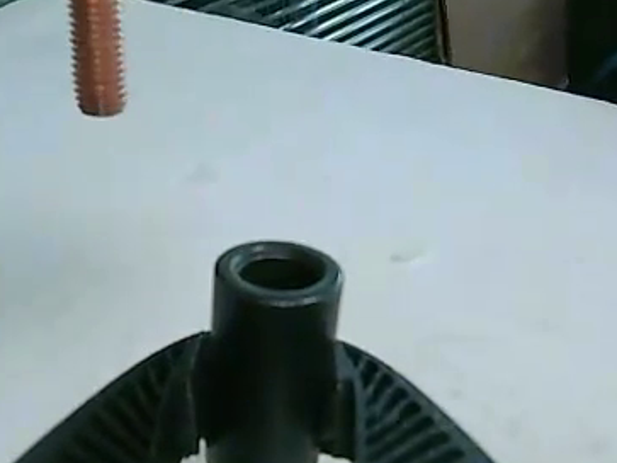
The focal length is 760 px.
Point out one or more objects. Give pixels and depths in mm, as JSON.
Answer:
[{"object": "upright black sleeve", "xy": [276, 322], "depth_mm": 116}]

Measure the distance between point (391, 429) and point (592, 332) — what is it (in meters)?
0.21

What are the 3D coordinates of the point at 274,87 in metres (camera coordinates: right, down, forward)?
(-0.022, -0.094, 0.501)

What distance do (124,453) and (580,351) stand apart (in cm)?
22.7

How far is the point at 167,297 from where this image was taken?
329 millimetres

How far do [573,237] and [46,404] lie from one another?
9.20 inches

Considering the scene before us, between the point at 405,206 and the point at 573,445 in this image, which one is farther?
the point at 405,206

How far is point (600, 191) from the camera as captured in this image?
37.5 cm

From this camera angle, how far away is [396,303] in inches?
12.45

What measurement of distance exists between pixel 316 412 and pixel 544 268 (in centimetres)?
22.6

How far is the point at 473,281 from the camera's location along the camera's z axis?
1.066 ft

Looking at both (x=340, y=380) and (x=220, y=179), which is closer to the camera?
(x=340, y=380)

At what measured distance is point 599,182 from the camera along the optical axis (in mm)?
383

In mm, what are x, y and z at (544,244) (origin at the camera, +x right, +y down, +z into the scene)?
(105, 6, 344)

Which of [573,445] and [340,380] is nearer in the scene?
[340,380]

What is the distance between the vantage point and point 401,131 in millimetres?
440

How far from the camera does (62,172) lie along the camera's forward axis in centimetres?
42.5

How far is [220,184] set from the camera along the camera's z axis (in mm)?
404
